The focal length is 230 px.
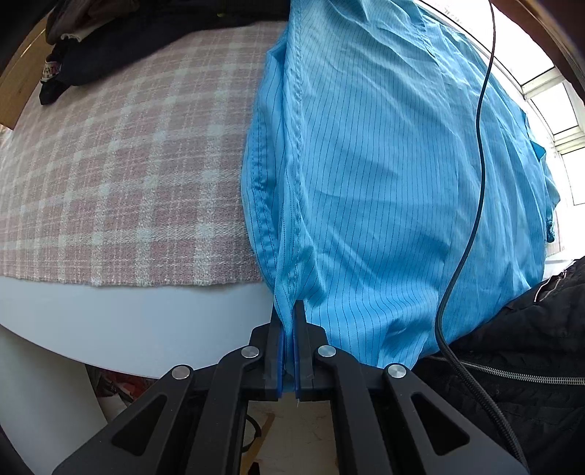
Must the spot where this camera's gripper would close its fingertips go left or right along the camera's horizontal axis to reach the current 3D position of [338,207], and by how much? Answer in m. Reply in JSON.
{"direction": "right", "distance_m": 0.031}

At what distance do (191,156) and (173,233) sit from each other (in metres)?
0.06

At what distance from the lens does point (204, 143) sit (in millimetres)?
157

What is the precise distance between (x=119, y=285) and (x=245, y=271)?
0.11 meters

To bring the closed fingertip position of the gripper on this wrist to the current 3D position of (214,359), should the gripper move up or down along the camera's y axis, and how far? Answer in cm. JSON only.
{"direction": "down", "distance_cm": 5.1}

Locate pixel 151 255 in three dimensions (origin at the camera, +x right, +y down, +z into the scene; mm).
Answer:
(-103, 6, 149)

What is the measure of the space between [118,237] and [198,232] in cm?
7.2

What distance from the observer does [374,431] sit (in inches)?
1.41

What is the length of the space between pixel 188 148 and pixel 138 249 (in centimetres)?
8.9

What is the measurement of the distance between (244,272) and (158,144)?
0.421 feet

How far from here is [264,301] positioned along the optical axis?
0.16 m

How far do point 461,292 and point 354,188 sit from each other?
148 mm

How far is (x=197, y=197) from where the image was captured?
0.16 meters

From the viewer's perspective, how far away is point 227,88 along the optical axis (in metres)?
0.16

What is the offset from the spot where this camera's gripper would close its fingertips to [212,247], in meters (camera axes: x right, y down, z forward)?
(-0.055, -0.034, 0.027)

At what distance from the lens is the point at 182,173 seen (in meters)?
0.15

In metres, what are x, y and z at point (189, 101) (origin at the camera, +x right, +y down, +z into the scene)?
(-0.088, -0.131, 0.157)

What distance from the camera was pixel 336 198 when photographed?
0.441 feet

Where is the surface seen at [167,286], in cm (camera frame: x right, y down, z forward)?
(-9.0, 2.9, 14.9)

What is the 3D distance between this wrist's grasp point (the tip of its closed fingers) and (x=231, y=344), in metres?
0.06

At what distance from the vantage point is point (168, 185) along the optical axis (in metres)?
0.15

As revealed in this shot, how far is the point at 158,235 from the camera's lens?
0.494 ft
